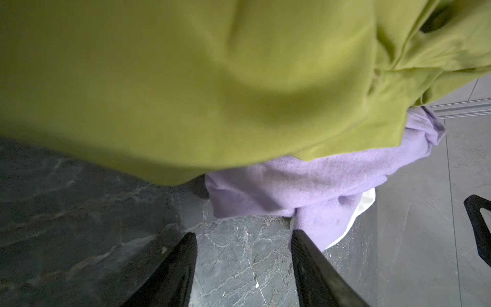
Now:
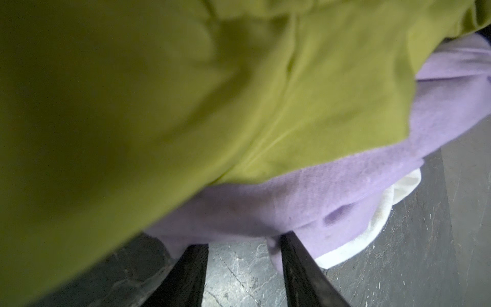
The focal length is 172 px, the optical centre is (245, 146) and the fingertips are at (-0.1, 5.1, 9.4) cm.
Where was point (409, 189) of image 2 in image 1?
[365, 206]
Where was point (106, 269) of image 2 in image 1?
[164, 210]
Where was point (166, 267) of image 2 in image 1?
[202, 223]
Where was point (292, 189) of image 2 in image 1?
[320, 173]
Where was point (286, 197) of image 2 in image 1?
[316, 177]
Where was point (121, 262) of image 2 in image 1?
[175, 208]
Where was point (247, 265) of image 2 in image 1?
[252, 241]
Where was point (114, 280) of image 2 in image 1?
[167, 221]
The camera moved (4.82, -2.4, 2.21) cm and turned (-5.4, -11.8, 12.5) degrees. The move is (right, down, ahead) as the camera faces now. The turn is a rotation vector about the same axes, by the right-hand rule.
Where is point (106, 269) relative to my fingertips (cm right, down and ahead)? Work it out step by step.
Same point in image 1: (164, 210)
Lens distortion: small
Corrected for the turn = (164, 210) rotated by (5.4, 11.8, -12.5) degrees = (218, 200)
Parallax in x = 218 - 106 = 112 px
Pixels from centre = 218 - 245 = -27 px
Depth = (focal length * move right - pixels from centre * move ahead) / parallax = (172 * 4.82 - (-27) * 2.21) / 112 = (829.04 - (-59.67)) / 112 = 888.71 / 112 = 7.9 cm
Right of the camera: about -6.4 cm
Down from the camera: about 5.3 cm
From the fingertips = (right, down, depth) - fingertips = (-6.4, 5.3, 7.9) - (-0.1, 5.1, 9.4) = (-6.3, 0.2, -1.5) cm
Would closing now pinch that exact spot? no
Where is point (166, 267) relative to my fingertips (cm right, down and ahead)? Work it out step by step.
Same point in image 1: (202, 223)
Lens distortion: small
Corrected for the turn = (202, 223) rotated by (5.4, 11.8, -12.5) degrees = (254, 206)
Parallax in x = 254 - 166 = 88 px
Pixels from centre = 254 - 245 = 9 px
Depth = (focal length * move right - pixels from centre * move ahead) / parallax = (172 * 4.82 - 9 * 2.21) / 88 = (829.04 - 19.89) / 88 = 809.15 / 88 = 9.2 cm
Right of the camera: about -4.2 cm
Down from the camera: about 6.1 cm
From the fingertips = (right, down, depth) - fingertips = (-4.2, 6.1, 9.2) - (-0.1, 5.1, 9.4) = (-4.1, 1.0, -0.2) cm
Would closing now pinch that exact spot? maybe
